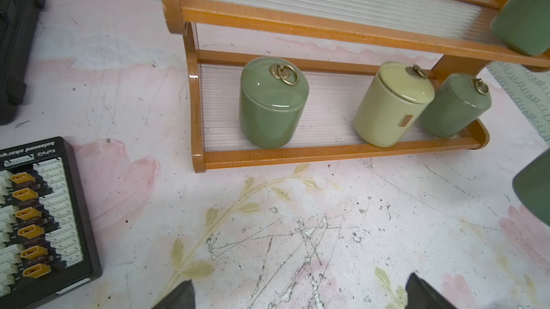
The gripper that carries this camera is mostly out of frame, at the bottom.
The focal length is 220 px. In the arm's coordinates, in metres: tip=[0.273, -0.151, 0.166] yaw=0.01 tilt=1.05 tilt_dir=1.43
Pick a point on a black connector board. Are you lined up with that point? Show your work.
Black connector board: at (47, 260)
Where the gripper would land, going straight down: (263, 307)
Error right in the image ~ -0.183 m
Error up in the image ~ 0.030 m
Image right, in the arm's axes = (cos(yaw), sin(yaw)) = (cos(0.01), sin(0.01)) = (1.000, 0.010)
Image up, in the arm's axes = (-sin(yaw), cos(yaw)) = (-0.010, 1.000)
Move = error right * image right + error up * image up = -0.183 * (1.000, 0.010) + 0.030 * (-0.010, 1.000) = (-0.183, 0.028) m
Target = tip + move = (0.273, -0.151) + (-0.183, 0.028) = (0.090, -0.123) m
Length of the move = sqrt((-0.183)**2 + 0.028**2) = 0.185 m
Lined up (within 0.02 m)? 0.185 >= 0.02, so no
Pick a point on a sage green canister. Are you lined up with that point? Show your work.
Sage green canister: at (275, 85)
Where the gripper would land, going straight down: (263, 307)
Error right in the image ~ -0.016 m, after correcting for the viewing angle (in raw pixels, the point is right of the landing spot)
Error up in the image ~ 0.177 m
Image right, in the arm's axes = (cos(yaw), sin(yaw)) = (cos(0.01), sin(0.01)) = (1.000, 0.010)
Image up, in the arm's axes = (-sin(yaw), cos(yaw)) = (-0.010, 1.000)
Move = error right * image right + error up * image up = -0.016 * (1.000, 0.010) + 0.177 * (-0.010, 1.000) = (-0.018, 0.177) m
Target = tip + move = (0.273, -0.151) + (-0.018, 0.177) = (0.255, 0.026) m
Length of the move = sqrt((-0.018)**2 + 0.177**2) = 0.178 m
Lined up (within 0.02 m)? 0.178 >= 0.02, so no
